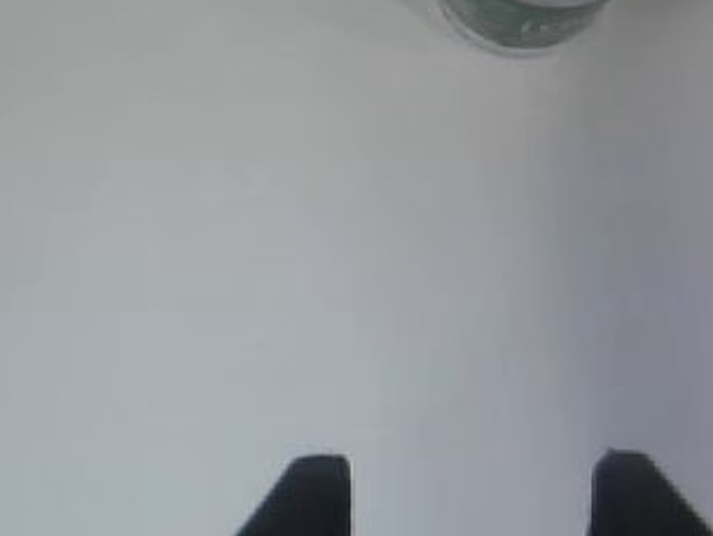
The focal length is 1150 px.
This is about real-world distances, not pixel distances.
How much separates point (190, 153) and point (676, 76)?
0.556 ft

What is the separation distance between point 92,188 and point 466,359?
0.138m

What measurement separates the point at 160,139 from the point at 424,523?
6.18 inches

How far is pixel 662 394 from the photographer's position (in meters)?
0.389

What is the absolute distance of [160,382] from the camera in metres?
0.392

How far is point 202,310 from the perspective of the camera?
39.2 centimetres

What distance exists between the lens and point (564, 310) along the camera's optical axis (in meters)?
0.390

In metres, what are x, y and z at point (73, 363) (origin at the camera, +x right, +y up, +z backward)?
(-0.093, -0.032, -0.393)

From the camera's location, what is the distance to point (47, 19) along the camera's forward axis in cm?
39.5

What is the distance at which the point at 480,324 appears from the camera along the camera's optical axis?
390mm

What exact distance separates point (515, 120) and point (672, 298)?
0.082 meters

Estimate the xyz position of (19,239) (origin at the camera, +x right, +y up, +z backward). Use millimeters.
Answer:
(-111, 10, -394)

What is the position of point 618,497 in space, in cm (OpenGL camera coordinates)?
(2.4, -2.1, -10.5)

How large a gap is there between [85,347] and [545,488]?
0.161m

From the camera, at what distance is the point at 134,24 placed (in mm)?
394

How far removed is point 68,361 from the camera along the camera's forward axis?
393mm

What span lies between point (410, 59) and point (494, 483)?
14.7 cm

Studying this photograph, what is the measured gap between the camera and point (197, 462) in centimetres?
39.1
